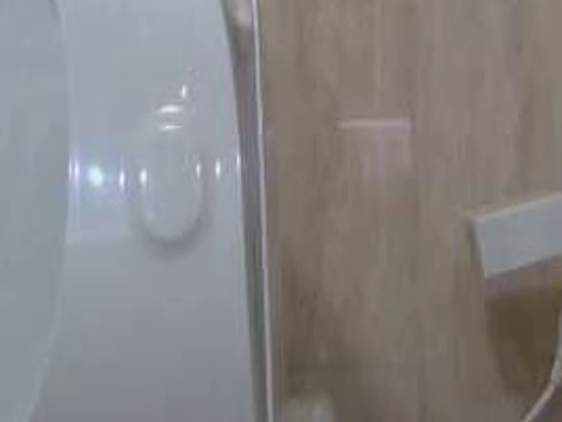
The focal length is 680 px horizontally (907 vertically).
(1) For the log: distance between the spot at pixel 305,351 and the spot at pixel 405,328, in mm?
Solution: 101 millimetres
(2) How far off is the spot at pixel 479,211 from the spot at pixel 378,40, in mm?
Solution: 163 millimetres
(3) Tell me the distance from the camera to the spot at pixel 479,211. Give it in mm.
Solution: 661 millimetres
